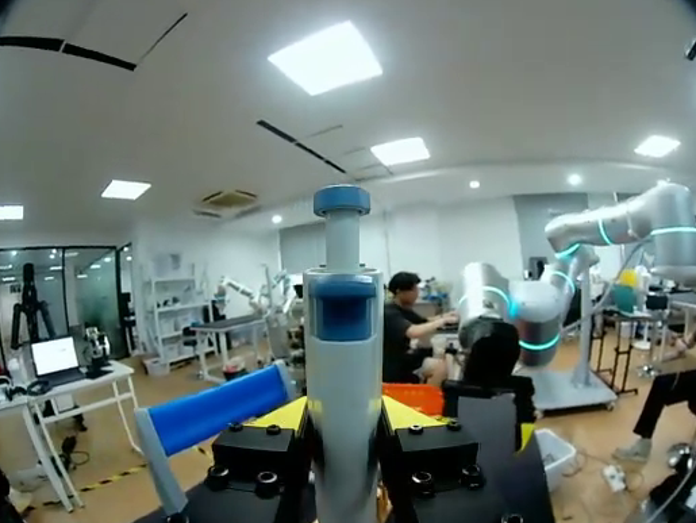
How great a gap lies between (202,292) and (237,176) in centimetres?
248.6

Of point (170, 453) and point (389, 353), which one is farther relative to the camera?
point (389, 353)

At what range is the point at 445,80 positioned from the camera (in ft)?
6.133

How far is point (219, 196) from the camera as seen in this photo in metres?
4.001

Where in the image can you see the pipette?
(342,402)

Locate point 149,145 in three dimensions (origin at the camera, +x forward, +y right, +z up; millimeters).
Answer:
(2121, -1885, 1185)

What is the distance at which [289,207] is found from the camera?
15.785 ft

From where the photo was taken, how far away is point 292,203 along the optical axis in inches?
183.08

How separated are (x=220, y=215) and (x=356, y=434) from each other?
17.770ft

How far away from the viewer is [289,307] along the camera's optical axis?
3.406m

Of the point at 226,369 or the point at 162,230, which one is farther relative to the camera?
the point at 162,230

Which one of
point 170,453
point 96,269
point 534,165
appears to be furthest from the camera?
point 96,269

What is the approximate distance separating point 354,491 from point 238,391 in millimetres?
391

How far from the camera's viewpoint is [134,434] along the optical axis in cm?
163.9

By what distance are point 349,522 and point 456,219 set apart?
18.422ft

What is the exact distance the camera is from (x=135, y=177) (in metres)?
2.649

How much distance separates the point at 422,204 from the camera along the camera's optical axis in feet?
17.617

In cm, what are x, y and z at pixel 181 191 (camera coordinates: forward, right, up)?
(345.3, -229.5, 104.0)
